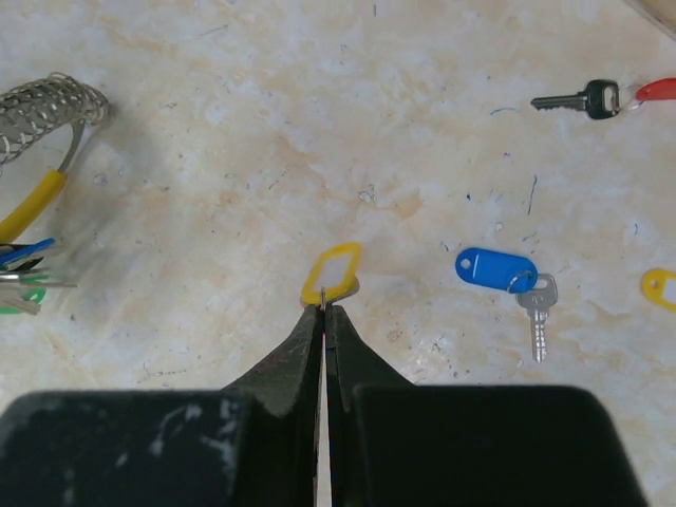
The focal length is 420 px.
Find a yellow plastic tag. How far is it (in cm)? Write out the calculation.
Pixel: (658, 284)
Edges: (658, 268), (658, 304)
Apparent size = 304 − 268 = 36 px
Actual size ≈ 2.2 cm
Depth = focal length × actual size ÷ apparent size = 420 × 2.2 ÷ 36 = 25.7 cm
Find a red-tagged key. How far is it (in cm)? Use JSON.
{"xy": [656, 89], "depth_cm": 24.5}
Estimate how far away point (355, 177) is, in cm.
25.7
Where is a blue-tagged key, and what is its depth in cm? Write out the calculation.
Pixel: (487, 268)
Edges: (456, 260), (536, 279)
Apparent size = √((536 − 456)² + (279 − 260)²) = 82 px
Actual size ≈ 4.8 cm
Depth = focal length × actual size ÷ apparent size = 420 × 4.8 ÷ 82 = 24.6 cm
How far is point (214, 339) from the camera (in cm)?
25.8
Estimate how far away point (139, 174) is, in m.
0.26
